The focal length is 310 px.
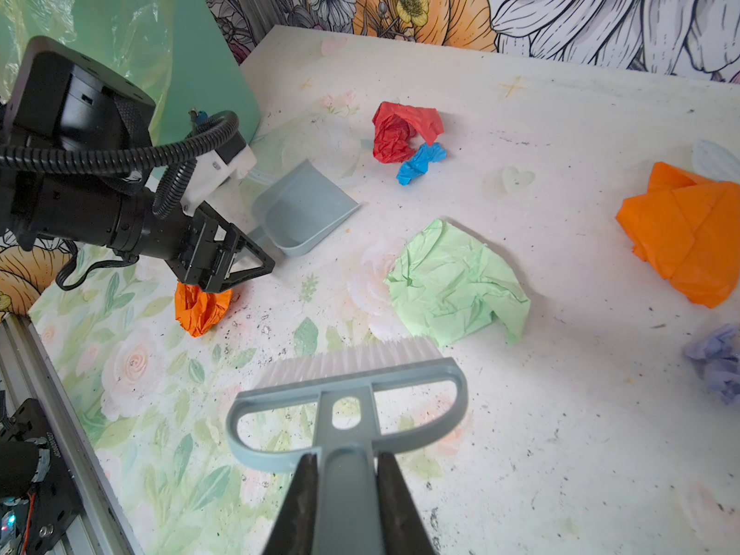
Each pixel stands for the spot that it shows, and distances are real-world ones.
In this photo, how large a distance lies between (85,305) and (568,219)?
675 millimetres

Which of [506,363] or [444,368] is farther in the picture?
[506,363]

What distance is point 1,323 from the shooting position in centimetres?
50.4

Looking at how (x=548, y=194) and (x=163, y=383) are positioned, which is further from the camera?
(x=163, y=383)

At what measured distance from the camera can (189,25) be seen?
37.8 cm

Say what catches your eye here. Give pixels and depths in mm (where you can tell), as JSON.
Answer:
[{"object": "hand brush", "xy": [345, 384], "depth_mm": 120}, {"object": "lilac wad", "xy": [739, 370]}, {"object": "paper scraps", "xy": [455, 283], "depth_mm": 308}]

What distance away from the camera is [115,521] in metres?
0.31

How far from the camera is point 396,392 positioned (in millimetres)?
295

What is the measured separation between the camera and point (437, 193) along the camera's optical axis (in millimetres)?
379

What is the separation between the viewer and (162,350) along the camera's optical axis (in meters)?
0.39

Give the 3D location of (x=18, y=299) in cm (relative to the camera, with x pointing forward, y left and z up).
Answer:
(51.1, 63.1, -3.5)

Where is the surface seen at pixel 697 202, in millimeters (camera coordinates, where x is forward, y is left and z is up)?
(275, -263, 56)

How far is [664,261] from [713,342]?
2.48 inches

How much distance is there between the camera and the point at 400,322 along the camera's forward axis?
324 mm

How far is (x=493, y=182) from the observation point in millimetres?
365

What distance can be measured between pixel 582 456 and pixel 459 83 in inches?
16.76

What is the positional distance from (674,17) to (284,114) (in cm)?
48.0

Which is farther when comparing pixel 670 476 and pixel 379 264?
pixel 379 264
